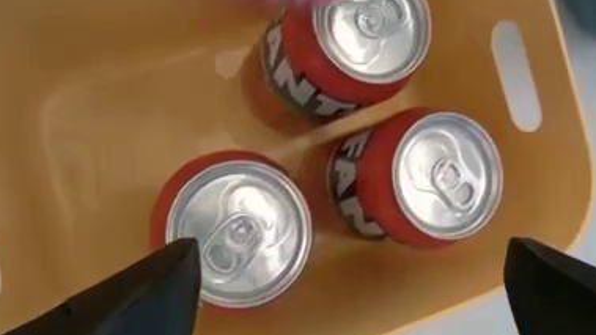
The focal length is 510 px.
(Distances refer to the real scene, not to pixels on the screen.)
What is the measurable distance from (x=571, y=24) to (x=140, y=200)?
1.170 feet

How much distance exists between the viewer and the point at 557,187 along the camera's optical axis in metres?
0.26

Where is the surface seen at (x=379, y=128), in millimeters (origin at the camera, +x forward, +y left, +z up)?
(234, -38, 18)

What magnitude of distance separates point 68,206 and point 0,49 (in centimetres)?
10.0

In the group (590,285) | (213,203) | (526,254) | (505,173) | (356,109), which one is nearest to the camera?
(590,285)

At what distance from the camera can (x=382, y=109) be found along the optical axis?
1.149ft

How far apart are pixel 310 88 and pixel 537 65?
123 mm

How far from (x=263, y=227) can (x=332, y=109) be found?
77 millimetres

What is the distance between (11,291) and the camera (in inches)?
8.53

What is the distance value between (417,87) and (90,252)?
23.2 cm

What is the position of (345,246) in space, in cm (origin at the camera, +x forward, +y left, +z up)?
(33.1, -3.1, -5.1)

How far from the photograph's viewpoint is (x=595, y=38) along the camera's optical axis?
41.1 cm

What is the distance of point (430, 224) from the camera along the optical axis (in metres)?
0.22

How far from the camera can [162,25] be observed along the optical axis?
29.0 cm

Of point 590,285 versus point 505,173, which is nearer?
point 590,285

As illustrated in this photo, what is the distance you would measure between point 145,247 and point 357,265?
0.13m

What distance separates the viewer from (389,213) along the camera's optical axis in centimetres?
22.2

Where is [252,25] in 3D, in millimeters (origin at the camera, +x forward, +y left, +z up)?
(315, 27, 86)

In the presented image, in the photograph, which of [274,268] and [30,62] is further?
[30,62]

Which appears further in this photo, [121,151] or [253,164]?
[121,151]

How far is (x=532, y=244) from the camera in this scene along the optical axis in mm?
100

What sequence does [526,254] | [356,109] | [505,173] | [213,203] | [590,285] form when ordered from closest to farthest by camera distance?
[590,285], [526,254], [213,203], [356,109], [505,173]

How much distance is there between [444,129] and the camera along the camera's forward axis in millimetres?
224
